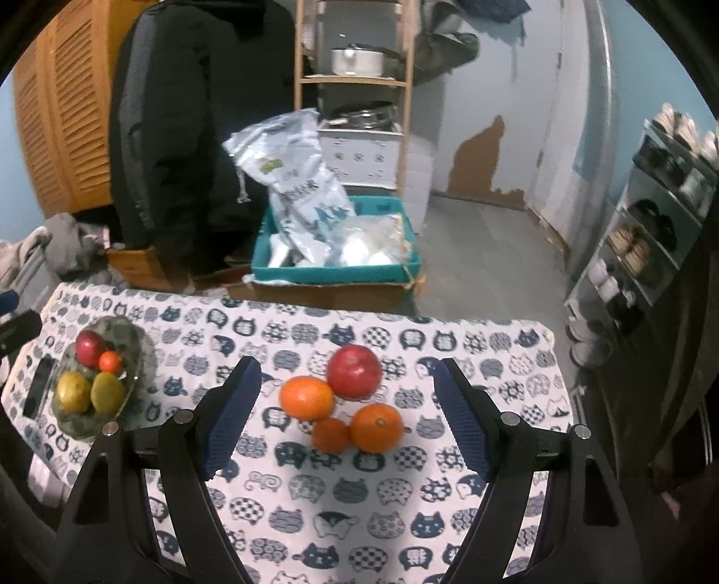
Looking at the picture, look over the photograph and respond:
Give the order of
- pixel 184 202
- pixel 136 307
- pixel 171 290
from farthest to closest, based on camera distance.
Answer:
pixel 171 290 → pixel 184 202 → pixel 136 307

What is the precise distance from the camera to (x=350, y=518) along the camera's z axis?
0.768 feet

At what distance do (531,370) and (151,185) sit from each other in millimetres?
821

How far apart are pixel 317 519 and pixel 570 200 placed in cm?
176.7

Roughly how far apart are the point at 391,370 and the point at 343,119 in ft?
2.31

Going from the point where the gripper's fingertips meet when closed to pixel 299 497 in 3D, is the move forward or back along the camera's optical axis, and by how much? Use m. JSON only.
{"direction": "forward", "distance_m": 0.123}

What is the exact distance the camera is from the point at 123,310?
42.2 centimetres

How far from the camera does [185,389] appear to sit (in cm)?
31.8

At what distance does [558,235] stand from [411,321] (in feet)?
4.93

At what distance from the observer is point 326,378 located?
337 mm

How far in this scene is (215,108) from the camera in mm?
461

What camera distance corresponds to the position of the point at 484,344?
38.9cm

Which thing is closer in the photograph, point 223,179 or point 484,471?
point 484,471

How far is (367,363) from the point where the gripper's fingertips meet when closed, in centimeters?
19.9

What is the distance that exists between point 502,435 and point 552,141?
1.84 metres

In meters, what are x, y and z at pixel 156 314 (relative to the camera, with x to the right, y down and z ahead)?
(-0.346, 0.043, 0.415)

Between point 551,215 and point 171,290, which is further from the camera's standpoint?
point 551,215

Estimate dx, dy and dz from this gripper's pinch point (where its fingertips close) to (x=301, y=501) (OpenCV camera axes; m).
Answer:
(-0.054, 0.207, 0.120)

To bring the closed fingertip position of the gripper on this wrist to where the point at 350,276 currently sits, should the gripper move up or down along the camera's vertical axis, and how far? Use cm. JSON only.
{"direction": "up", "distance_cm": 6.6}

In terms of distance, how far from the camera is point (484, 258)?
45.72 inches

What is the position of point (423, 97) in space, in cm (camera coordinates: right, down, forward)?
(27.5, -69.8, 79.9)

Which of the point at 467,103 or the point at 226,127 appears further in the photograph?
the point at 467,103

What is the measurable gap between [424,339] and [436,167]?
137.6 cm

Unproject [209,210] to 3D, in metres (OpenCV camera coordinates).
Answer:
(-0.364, -0.211, 0.646)

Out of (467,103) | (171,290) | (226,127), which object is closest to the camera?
(226,127)

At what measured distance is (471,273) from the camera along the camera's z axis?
1083 millimetres

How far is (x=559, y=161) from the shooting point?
1.14 m
